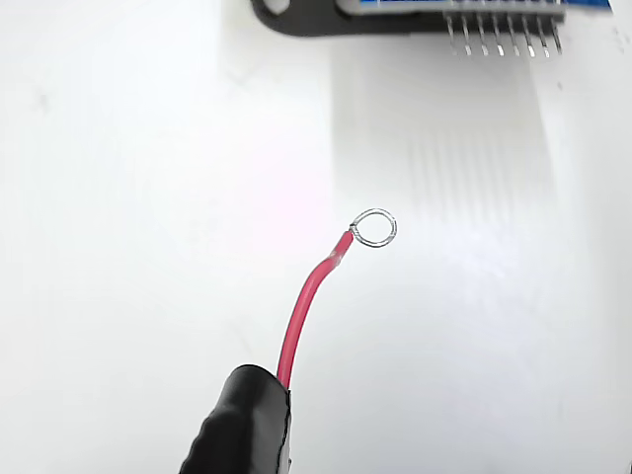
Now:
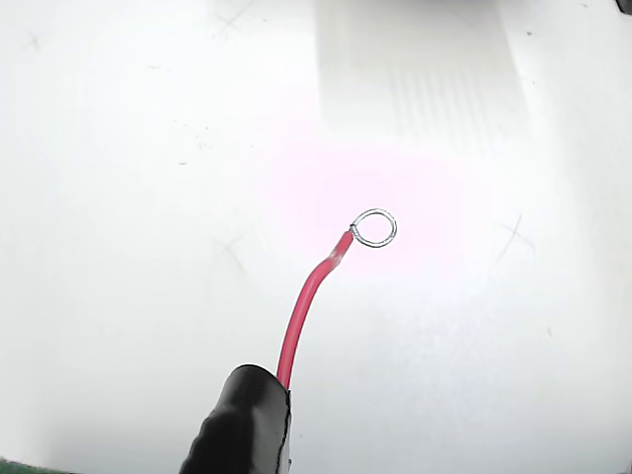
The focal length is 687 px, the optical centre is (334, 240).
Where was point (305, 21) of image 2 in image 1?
[319, 74]
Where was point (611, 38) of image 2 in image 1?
out of view
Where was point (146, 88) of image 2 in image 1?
[152, 151]
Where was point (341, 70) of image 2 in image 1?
[354, 133]
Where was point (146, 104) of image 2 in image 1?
[152, 170]
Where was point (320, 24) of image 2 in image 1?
[335, 78]
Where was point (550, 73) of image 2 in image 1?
[580, 132]
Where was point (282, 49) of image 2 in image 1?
[294, 108]
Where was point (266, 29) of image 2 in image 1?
[277, 84]
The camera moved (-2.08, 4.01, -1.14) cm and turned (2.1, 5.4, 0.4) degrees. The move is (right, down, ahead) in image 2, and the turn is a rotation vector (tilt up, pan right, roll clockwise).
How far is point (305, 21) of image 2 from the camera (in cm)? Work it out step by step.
Match in image 1: (319, 74)
Lens distortion: too large to triangulate
Estimated depth ≈ 30.1 cm
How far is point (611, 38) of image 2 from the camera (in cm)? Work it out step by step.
Match in image 1: out of view, so can't triangulate
Estimated depth ≈ 30.1 cm
